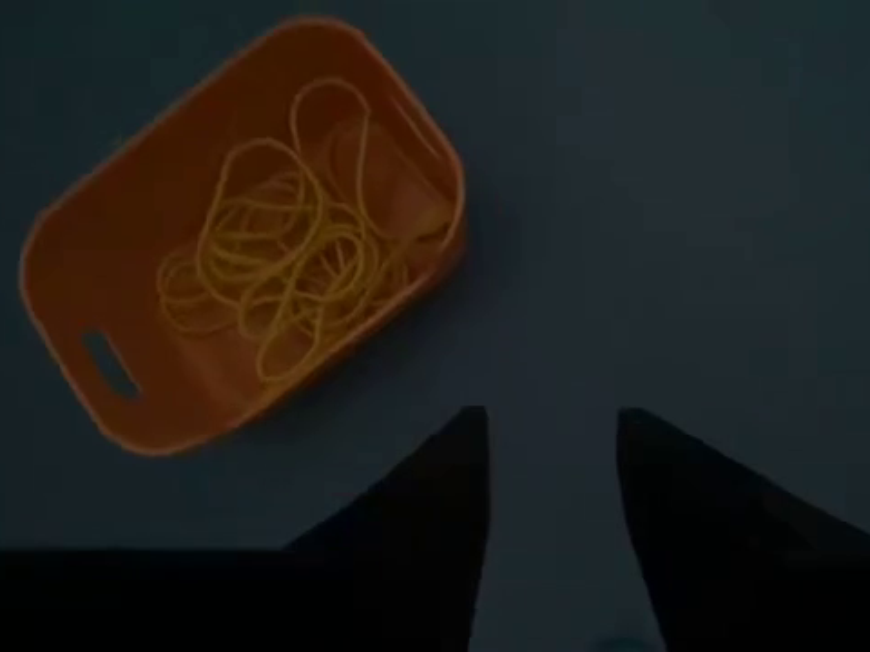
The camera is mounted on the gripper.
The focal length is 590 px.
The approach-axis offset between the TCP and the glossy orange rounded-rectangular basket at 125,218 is 133 millimetres.
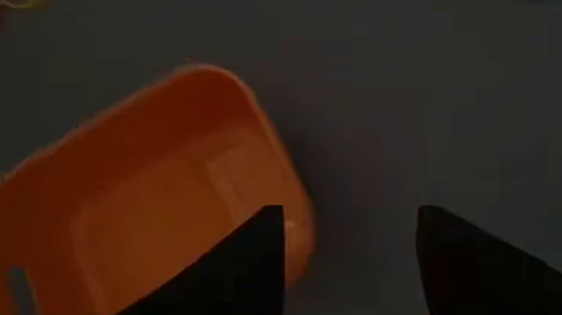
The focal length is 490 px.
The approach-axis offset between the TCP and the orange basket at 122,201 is 150 millimetres.
